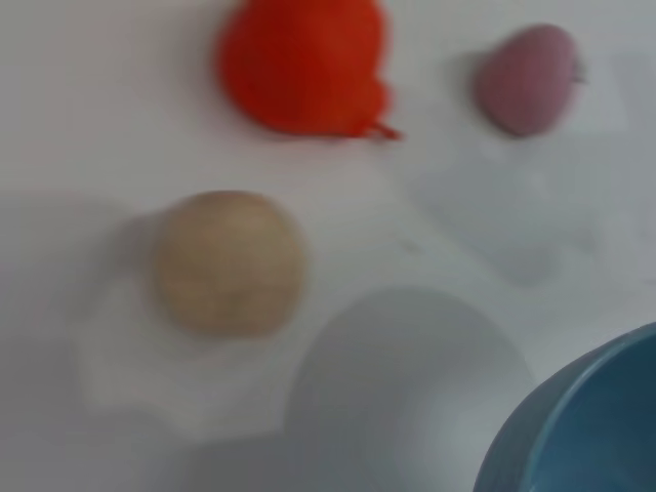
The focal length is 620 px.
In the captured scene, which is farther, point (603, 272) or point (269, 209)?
point (603, 272)

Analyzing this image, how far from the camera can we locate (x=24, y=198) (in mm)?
247

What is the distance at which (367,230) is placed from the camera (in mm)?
311

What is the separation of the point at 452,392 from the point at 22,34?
251 millimetres

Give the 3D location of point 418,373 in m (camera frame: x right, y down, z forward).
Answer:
(0.046, 0.059, 0.293)

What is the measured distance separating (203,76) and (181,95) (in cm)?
1.7

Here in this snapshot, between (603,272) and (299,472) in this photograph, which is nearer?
(299,472)

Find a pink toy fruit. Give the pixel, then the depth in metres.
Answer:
(528, 79), 0.343 metres

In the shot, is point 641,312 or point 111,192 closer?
point 111,192

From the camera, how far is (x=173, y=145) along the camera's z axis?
283 mm

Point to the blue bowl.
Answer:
[584,431]

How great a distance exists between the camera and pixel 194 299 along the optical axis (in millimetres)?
227

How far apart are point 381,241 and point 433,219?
37 millimetres

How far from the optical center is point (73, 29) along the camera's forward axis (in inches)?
11.18

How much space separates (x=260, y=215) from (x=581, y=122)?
273 millimetres

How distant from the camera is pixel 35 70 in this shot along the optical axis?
26.9 centimetres

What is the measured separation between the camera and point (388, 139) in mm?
336

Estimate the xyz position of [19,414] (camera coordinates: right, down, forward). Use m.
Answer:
(-0.105, 0.058, 0.219)

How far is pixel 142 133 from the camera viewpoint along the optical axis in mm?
279
